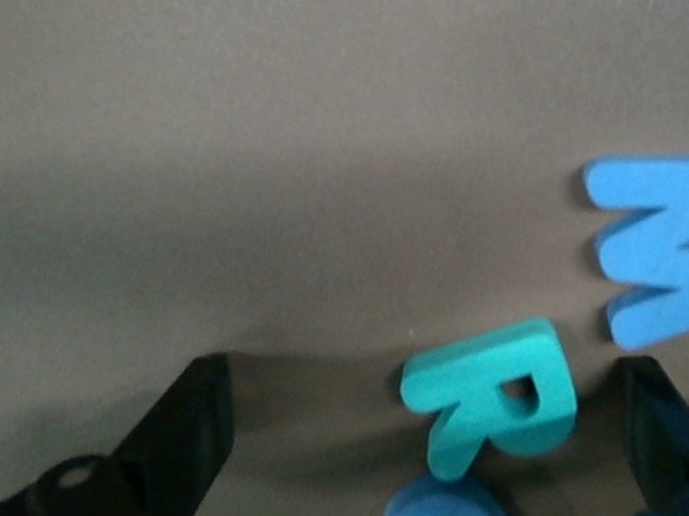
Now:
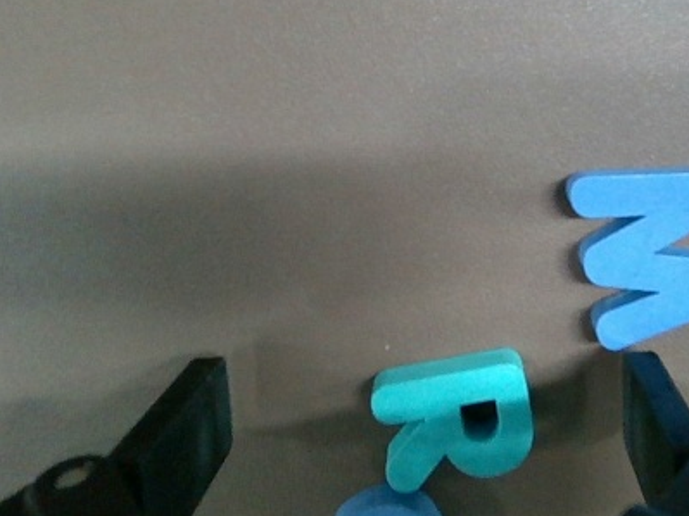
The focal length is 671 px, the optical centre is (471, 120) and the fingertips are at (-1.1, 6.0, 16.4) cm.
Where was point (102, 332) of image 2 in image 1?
[112, 342]
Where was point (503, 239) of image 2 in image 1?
[516, 229]
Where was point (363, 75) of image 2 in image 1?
[372, 66]
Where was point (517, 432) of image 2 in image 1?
[559, 405]
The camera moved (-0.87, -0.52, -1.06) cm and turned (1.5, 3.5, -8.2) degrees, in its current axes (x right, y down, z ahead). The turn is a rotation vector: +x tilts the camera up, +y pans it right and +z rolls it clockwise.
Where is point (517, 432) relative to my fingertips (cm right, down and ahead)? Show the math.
Match in image 1: (559, 405)
Lens distortion: small
Without the rotation = (559, 405) rotated by (-1.5, -3.5, 8.2) degrees = (476, 431)
Shift in x = 476 − 517 = -41 px
Pixels from centre = 476 − 471 = 5 px
Depth = (focal length × move right − pixels from centre × move ahead) / shift = (671 × (-0.87) − 5 × (-1.06)) / (-41) = (-583.77 − (-5.3)) / (-41) = -578.47 / (-41) = 14.1 cm
Right of the camera = (x − centre x) × depth / focal length = (517 − 471) × 14.1 / 671 = 1.0 cm
Down from the camera = (y − centre y) × depth / focal length = (432 − 120) × 14.1 / 671 = 6.6 cm
From the fingertips = (right, down, depth) − fingertips = (1.0, 6.6, 14.1) − (-1.1, 6.0, 16.4) = (2.1, 0.6, -2.3) cm
Is that point where the fingertips would close? maybe
